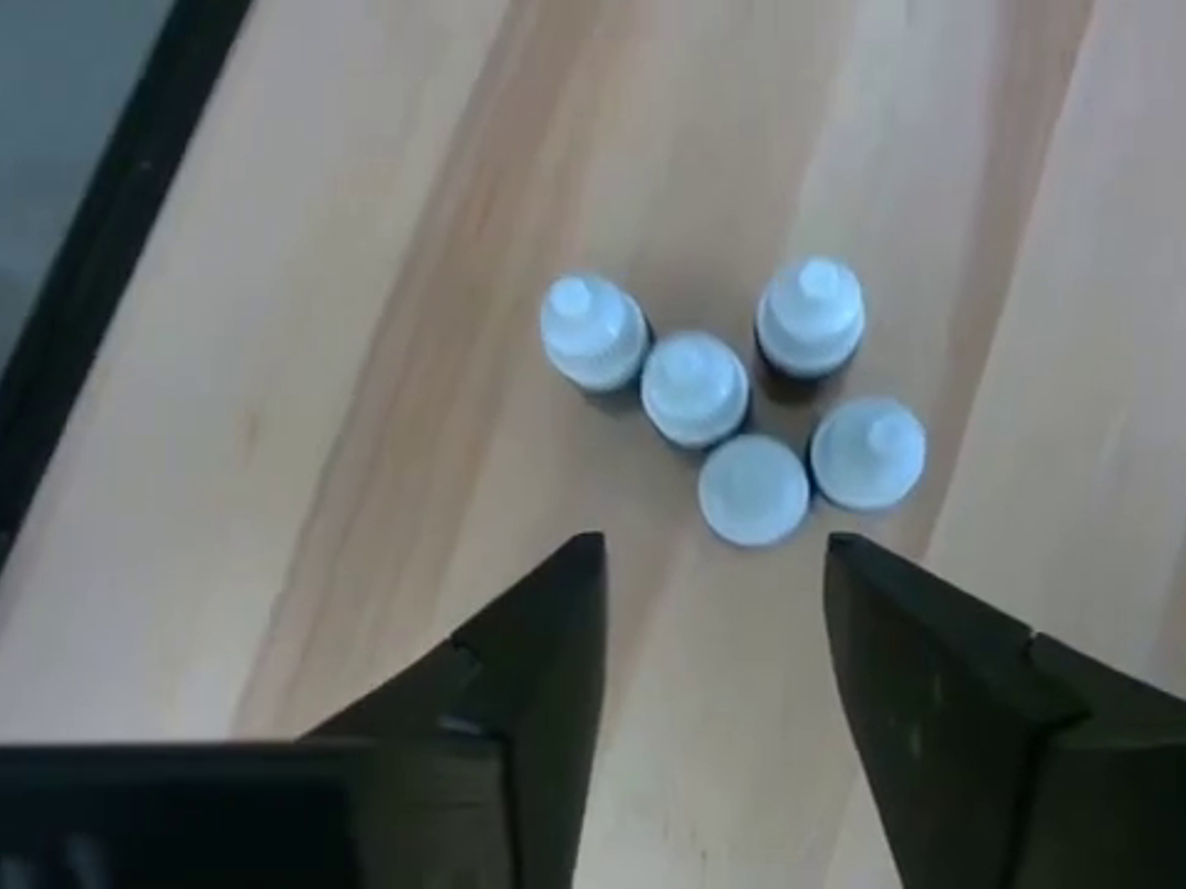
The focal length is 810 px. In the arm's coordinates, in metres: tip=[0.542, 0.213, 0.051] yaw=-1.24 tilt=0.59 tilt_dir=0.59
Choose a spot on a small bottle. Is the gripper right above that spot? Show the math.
Small bottle: at (695, 374)
Spot straight below the gripper: (750, 589)
Error right in the image ≈ -0.006 m
Error up in the image ≈ 0.032 m
Image right, in the arm's axes = (cos(yaw), sin(yaw)) = (cos(-1.24), sin(-1.24)) = (0.325, -0.946)
Image up, in the arm's axes = (-sin(yaw), cos(yaw)) = (0.946, 0.325)
Move = error right · image right + error up · image up = -0.006 · (0.325, -0.946) + 0.032 · (0.946, 0.325) = (0.028, 0.016) m
New position = tip + move = (0.542, 0.213) + (0.028, 0.016) = (0.570, 0.229) m
Length of the move = √(0.028² + 0.016²) = 0.032 m
Lined up (within 0.02 m)? 0.032 ≥ 0.02, so no
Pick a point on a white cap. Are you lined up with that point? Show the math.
White cap: at (754, 472)
Spot straight below the gripper: (750, 589)
Error right in the image ≈ 0.003 m
Error up in the image ≈ 0.017 m
Image right, in the arm's axes = (cos(yaw), sin(yaw)) = (cos(-1.24), sin(-1.24)) = (0.325, -0.946)
Image up, in the arm's axes = (-sin(yaw), cos(yaw)) = (0.946, 0.325)
Move = error right · image right + error up · image up = 0.003 · (0.325, -0.946) + 0.017 · (0.946, 0.325) = (0.017, 0.003) m
New position = tip + move = (0.542, 0.213) + (0.017, 0.003) = (0.559, 0.216) m
Length of the move = √(0.017² + 0.003²) = 0.017 m
Lined up (within 0.02 m)? 0.017 < 0.02, so yes
